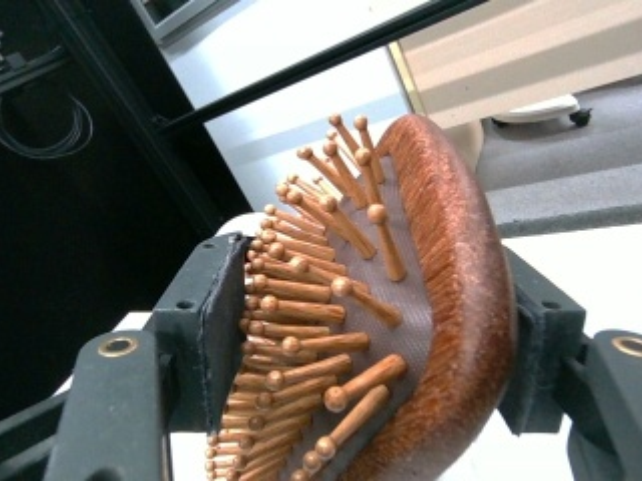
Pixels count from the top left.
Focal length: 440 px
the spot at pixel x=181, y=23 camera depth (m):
1.4
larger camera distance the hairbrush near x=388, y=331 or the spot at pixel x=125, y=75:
spot at pixel x=125, y=75
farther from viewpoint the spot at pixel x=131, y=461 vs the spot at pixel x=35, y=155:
spot at pixel x=35, y=155
